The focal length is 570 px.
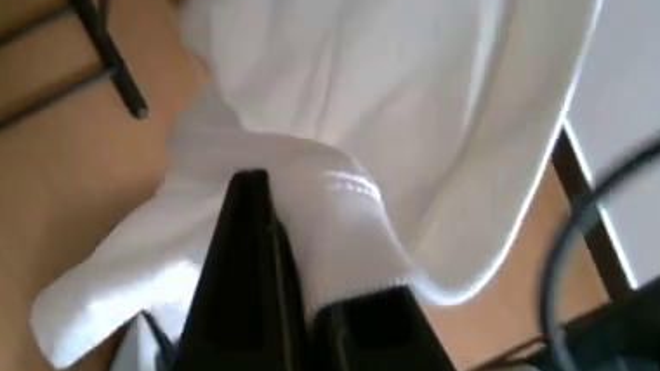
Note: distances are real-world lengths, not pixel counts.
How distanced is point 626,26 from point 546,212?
58.4cm

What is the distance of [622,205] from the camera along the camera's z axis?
1.70m

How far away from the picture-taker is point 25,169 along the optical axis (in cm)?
117.4

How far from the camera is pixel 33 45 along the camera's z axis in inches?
46.77

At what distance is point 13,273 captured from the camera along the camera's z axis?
3.779 feet

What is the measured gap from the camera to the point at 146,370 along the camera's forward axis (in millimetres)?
1035

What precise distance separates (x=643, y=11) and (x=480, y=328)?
0.89 meters

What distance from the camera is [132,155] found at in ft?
4.17

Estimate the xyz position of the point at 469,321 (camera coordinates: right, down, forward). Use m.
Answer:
(0.386, 0.386, 1.672)

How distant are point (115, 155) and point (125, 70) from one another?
0.20 m

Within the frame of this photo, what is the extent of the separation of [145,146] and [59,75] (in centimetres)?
24.6

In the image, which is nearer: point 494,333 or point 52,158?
point 52,158

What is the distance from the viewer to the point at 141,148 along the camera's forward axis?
127.9 cm

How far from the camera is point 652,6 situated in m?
1.34

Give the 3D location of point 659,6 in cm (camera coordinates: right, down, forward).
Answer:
(68.5, -37.9, 132.6)

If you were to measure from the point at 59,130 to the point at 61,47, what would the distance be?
0.19 m

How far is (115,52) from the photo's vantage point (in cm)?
123.4

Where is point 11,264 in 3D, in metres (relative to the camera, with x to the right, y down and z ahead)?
(-0.695, 0.172, 1.151)

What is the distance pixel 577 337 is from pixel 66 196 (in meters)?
1.04
